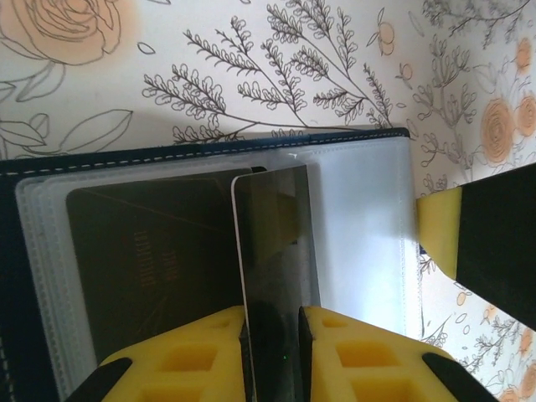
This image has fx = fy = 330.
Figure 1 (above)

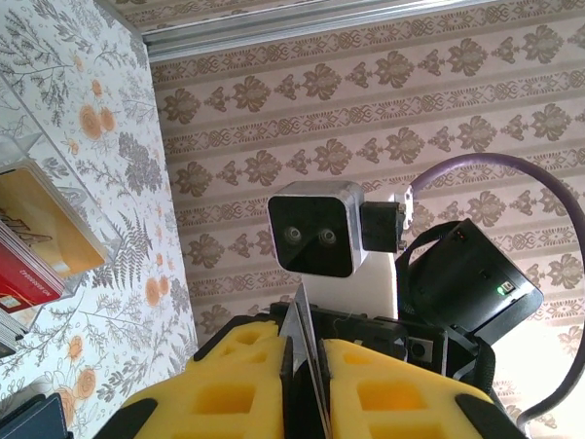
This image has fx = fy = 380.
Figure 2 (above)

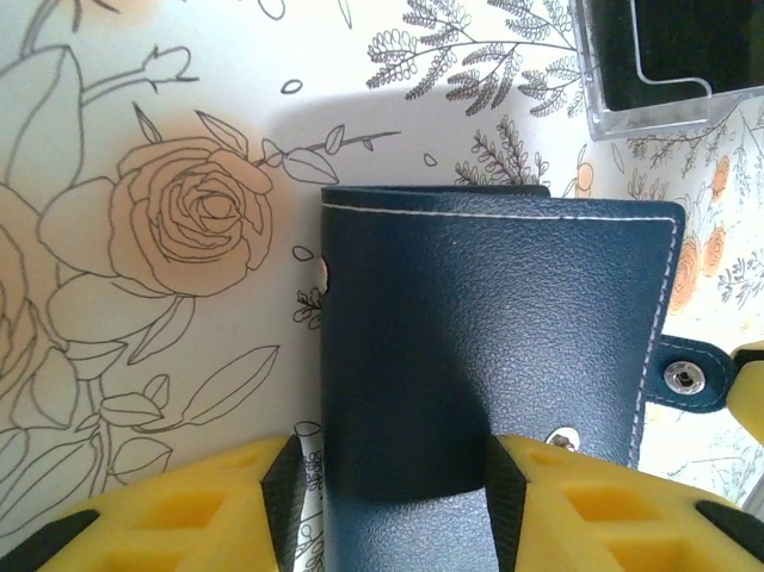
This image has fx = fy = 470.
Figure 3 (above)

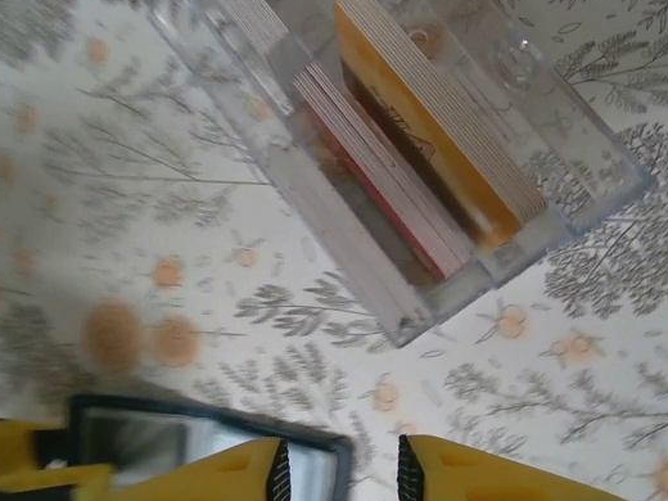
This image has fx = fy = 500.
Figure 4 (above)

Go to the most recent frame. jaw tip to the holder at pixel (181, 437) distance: 0.20 m
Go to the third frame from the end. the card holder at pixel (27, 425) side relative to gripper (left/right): Left
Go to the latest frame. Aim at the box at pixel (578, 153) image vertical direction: Up
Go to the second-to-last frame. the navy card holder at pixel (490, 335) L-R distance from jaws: Right 0.02 m
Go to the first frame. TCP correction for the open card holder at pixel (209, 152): Left 0.02 m, then up 0.04 m
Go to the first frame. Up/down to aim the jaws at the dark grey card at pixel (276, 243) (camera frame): Up
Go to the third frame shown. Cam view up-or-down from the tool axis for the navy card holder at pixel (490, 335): Up
